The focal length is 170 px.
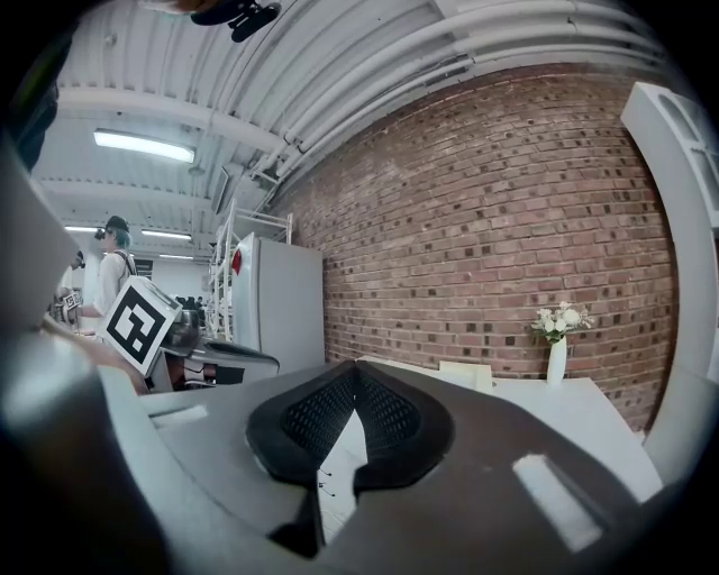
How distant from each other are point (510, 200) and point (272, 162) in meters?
1.954

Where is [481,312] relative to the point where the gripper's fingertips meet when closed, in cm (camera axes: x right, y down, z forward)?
(56.0, 8.6, 56.8)

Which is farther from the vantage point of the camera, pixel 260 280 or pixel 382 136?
pixel 382 136

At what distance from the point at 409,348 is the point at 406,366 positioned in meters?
0.100

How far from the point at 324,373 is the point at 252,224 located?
182.1cm

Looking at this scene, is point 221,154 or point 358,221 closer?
point 358,221

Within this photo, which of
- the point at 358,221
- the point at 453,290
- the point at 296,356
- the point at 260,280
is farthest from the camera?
the point at 358,221

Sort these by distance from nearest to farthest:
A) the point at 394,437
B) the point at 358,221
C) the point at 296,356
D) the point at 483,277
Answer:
the point at 394,437
the point at 483,277
the point at 296,356
the point at 358,221

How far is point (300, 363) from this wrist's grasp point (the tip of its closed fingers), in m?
1.139

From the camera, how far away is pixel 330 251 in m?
1.331

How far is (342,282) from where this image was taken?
1238mm

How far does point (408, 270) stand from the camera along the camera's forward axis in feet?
3.005

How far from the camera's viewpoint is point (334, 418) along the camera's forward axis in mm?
77

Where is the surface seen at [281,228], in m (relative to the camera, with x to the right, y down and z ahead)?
(-0.838, -0.575, 1.671)

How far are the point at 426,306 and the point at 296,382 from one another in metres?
0.862

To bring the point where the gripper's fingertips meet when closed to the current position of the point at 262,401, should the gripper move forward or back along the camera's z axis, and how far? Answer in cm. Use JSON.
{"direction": "back", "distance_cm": 5.3}

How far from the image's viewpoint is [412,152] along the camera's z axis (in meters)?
0.897

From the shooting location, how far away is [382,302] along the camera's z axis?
3.323 feet

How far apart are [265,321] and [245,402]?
1.000 metres

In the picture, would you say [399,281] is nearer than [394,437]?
No

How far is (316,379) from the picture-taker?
7.8 centimetres

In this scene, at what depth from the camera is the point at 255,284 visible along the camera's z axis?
87.0 cm

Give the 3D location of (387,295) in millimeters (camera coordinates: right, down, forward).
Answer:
(159, 80, 996)

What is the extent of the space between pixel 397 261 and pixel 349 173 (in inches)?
33.84

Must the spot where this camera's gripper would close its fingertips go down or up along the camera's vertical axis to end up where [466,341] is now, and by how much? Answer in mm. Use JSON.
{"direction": "down", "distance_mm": 229}

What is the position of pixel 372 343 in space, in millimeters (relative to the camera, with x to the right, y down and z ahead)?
(78, 387, 1046)

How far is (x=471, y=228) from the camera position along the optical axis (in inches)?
27.91
